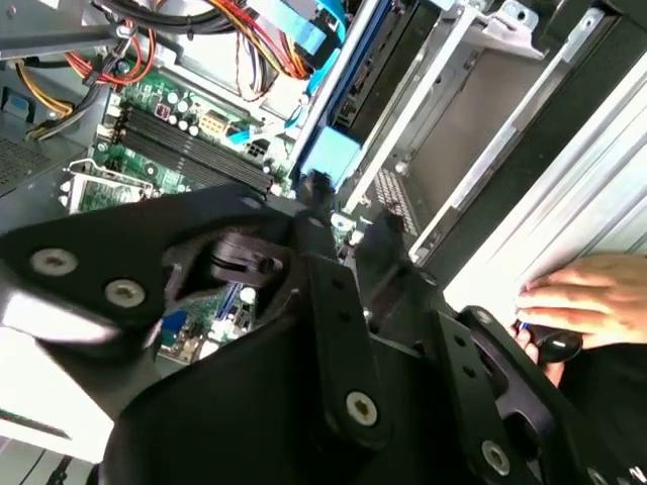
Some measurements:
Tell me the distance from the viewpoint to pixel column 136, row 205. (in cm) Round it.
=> 9
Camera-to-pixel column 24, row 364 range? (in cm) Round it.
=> 6
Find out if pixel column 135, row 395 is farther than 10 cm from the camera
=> no
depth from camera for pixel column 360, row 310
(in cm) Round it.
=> 9
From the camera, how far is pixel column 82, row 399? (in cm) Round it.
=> 6
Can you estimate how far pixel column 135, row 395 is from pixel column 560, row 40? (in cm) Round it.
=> 19
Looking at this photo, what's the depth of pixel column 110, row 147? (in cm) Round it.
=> 35
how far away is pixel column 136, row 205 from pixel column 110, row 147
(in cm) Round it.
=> 31
